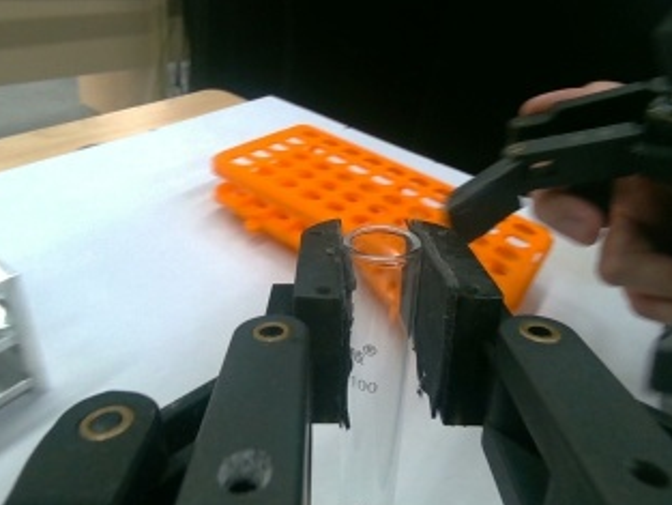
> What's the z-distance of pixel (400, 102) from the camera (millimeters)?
1158mm.
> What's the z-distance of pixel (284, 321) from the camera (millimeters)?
76mm.
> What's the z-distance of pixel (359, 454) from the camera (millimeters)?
99mm.
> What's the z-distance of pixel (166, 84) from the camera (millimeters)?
1770mm.
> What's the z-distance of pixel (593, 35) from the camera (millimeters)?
855mm.
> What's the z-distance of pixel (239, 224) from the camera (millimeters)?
374mm.
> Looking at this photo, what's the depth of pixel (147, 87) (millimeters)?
1770mm.
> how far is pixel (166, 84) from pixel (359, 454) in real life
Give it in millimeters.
1922mm.
